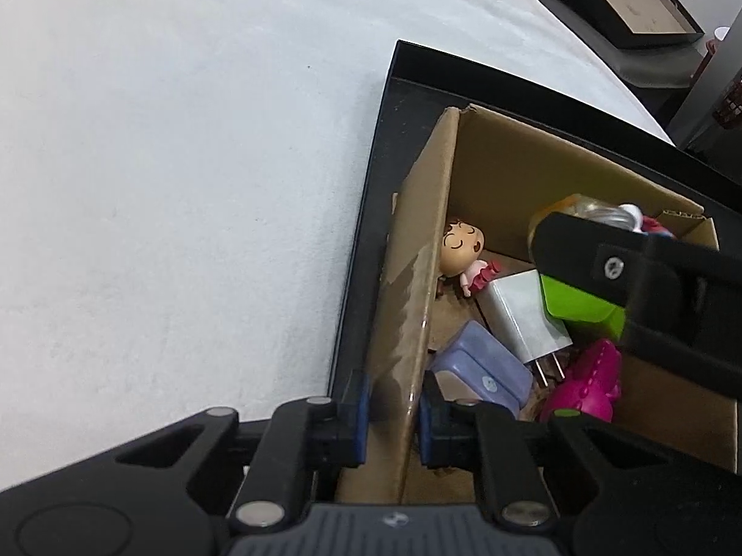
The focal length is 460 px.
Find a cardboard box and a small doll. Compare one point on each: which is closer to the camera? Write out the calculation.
Cardboard box: pixel (527, 159), depth ≈ 18.9 cm
Small doll: pixel (460, 248), depth ≈ 21.1 cm
Compare the depths: 18.9 < 21.1
Answer: cardboard box
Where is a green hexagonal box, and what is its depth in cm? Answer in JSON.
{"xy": [579, 309], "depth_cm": 20.1}
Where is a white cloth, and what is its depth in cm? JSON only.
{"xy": [155, 141], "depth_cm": 23.5}
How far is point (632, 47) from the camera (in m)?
0.494
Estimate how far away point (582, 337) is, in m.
0.220
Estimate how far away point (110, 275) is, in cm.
19.5
